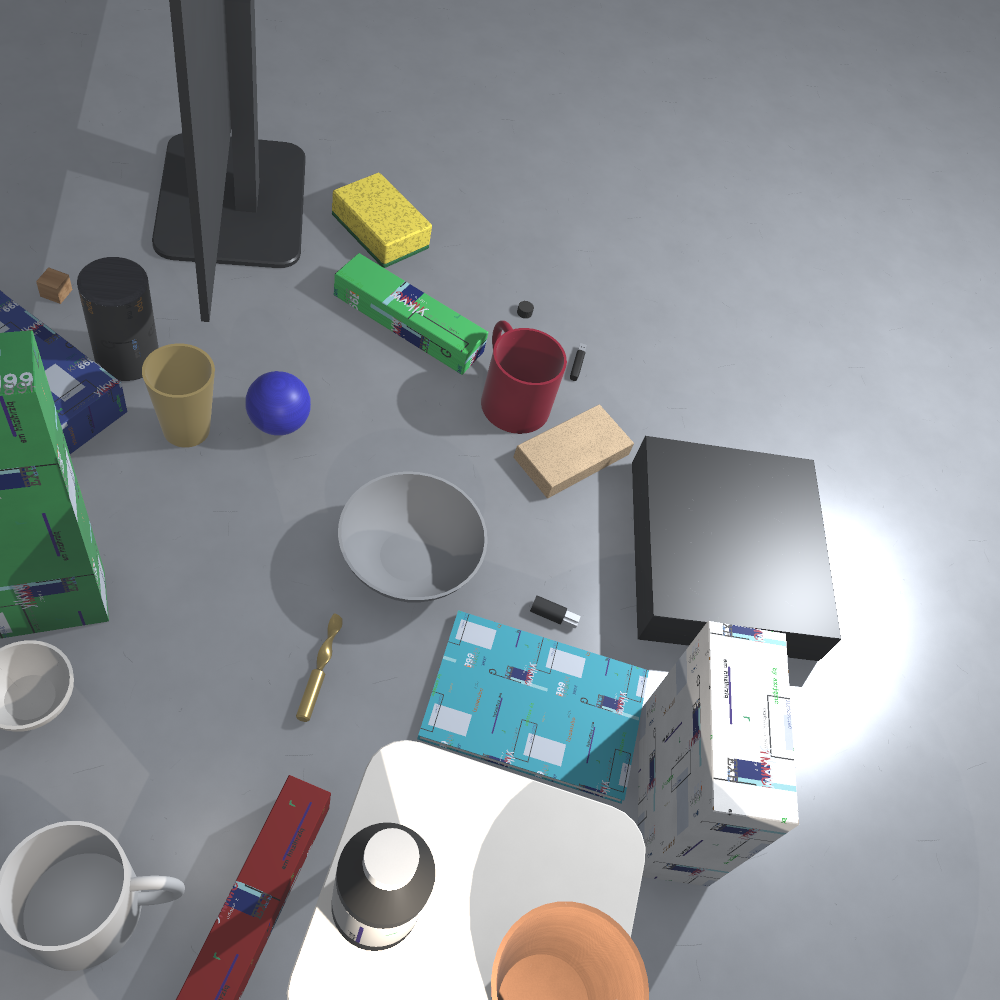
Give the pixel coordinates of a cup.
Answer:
[181,378]

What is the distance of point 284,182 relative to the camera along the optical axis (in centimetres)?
128.2

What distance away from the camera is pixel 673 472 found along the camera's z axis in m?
1.082

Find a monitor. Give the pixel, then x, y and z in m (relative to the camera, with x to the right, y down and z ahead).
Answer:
(207, 128), at (-0.263, -0.334, 0.925)

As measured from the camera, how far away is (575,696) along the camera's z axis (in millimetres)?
970

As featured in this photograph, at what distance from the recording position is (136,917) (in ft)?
2.630

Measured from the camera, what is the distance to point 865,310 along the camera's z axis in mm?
1355

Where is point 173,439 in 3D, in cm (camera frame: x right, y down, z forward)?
(-33.2, -6.2, 104.6)

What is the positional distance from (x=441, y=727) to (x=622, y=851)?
270 millimetres

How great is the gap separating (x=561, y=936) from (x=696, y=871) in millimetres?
275

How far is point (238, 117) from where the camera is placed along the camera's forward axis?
3.713 feet

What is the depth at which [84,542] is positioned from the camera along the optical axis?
0.828 metres

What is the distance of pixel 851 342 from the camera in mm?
1316

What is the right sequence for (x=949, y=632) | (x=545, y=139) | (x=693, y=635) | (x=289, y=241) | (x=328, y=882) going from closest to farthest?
(x=328, y=882) < (x=693, y=635) < (x=949, y=632) < (x=289, y=241) < (x=545, y=139)

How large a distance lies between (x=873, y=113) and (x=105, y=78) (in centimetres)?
113.5

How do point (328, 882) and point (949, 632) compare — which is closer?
point (328, 882)

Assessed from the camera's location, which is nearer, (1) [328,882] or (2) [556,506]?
(1) [328,882]

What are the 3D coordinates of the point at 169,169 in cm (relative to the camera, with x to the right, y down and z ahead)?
(-40.5, -40.5, 125.9)

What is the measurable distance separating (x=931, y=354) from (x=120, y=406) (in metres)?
0.992
